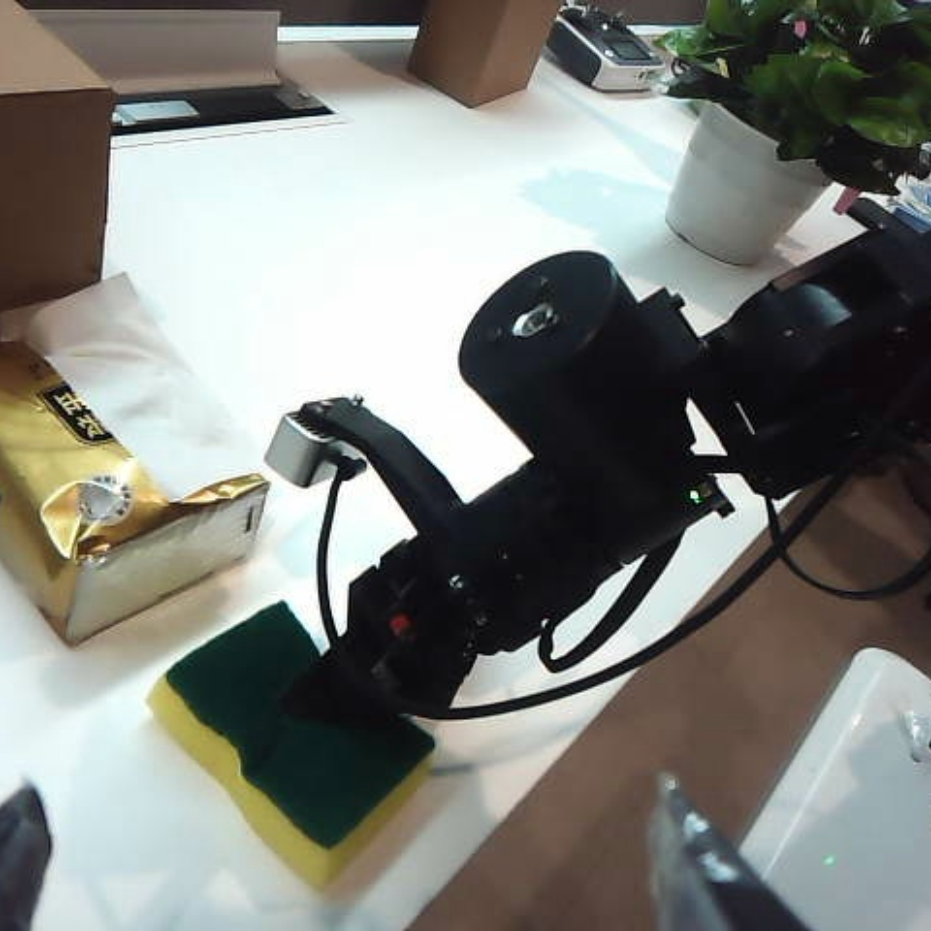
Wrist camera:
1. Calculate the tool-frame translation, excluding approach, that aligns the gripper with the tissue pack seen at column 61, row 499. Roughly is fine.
Left: 15 cm, down: 11 cm
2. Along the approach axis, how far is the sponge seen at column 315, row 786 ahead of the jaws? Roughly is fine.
17 cm
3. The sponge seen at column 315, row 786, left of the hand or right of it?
Left
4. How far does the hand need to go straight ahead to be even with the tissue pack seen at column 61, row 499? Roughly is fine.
25 cm
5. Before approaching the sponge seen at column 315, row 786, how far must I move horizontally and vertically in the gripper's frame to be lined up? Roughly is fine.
Left: 4 cm, down: 19 cm
